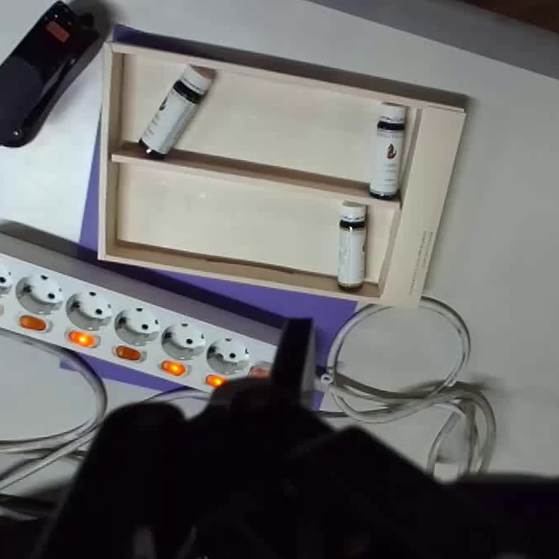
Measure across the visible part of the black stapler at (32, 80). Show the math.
True size ≈ 5.1 cm
Edges: (5, 60), (56, 99)
Size in the image = sqrt((56 - 5)^2 + (99 - 60)^2) = 64 px
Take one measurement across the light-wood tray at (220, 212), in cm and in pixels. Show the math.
True size ≈ 28.6 cm
Edges: (101, 145), (444, 200)
Size in the image = sqrt((444 - 101)^2 + (200 - 145)^2) = 347 px
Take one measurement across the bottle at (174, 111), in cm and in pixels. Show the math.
True size ≈ 8.3 cm
Edges: (149, 156), (199, 70)
Size in the image = sqrt((199 - 149)^2 + (156 - 70)^2) = 99 px
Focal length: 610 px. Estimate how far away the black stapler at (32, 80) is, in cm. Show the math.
Distance from the camera = focal length * true size / size in the image = 610 * 5.1 / 64 = 48.6 cm
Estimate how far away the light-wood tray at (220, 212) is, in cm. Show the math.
Distance from the camera = focal length * true size / size in the image = 610 * 28.6 / 347 = 50.3 cm
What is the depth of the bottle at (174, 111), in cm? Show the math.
Distance from the camera = focal length * true size / size in the image = 610 * 8.3 / 99 = 51.1 cm
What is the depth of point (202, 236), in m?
0.556
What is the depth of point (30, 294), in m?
0.538
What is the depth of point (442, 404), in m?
0.636
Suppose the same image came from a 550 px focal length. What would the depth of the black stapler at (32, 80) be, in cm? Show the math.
Distance from the camera = focal length * true size / size in the image = 550 * 5.1 / 64 = 43.8 cm
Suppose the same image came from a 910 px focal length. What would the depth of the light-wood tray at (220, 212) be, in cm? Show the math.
Distance from the camera = focal length * true size / size in the image = 910 * 28.6 / 347 = 75.0 cm
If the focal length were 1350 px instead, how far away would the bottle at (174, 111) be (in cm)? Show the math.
Distance from the camera = focal length * true size / size in the image = 1350 * 8.3 / 99 = 113.2 cm
